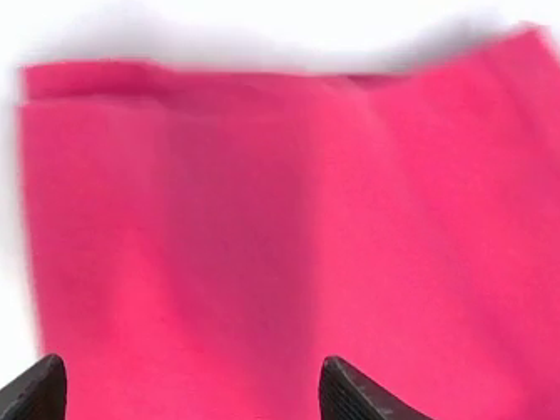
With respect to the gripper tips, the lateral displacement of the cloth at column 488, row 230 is 11.7 cm right.
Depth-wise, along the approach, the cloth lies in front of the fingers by 10.4 cm.
